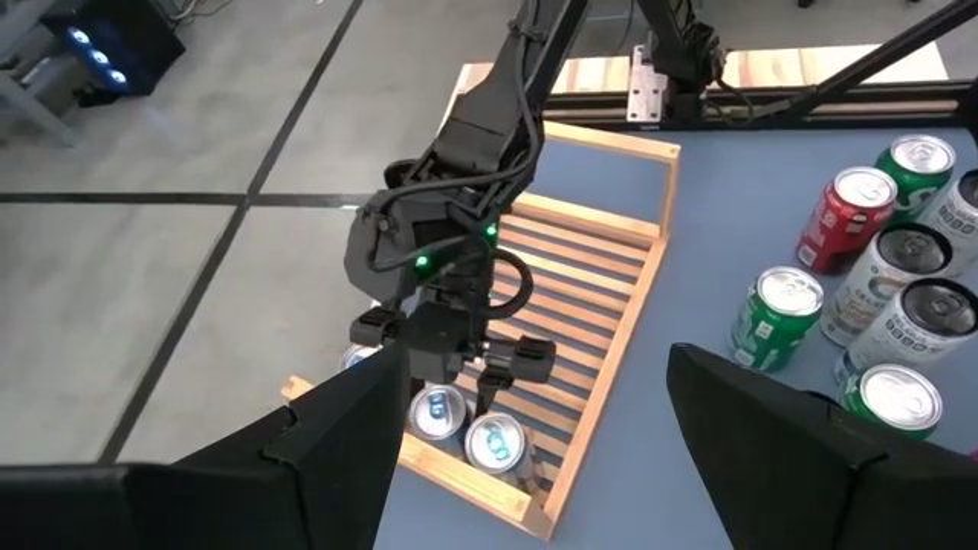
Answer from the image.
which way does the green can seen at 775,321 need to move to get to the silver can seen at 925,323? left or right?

Right.

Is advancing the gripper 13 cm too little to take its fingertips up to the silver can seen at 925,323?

Yes.

